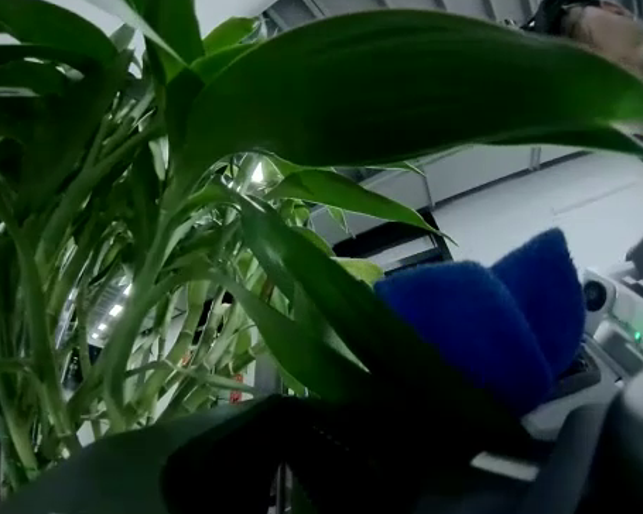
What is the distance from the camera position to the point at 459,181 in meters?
2.14

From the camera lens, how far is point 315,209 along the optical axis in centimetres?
235.2

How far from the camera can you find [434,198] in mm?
2292

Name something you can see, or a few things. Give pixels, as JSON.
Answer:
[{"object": "long leaf", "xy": [317, 291]}]

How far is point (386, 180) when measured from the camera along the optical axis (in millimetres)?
2125

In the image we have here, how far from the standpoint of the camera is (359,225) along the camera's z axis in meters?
2.51
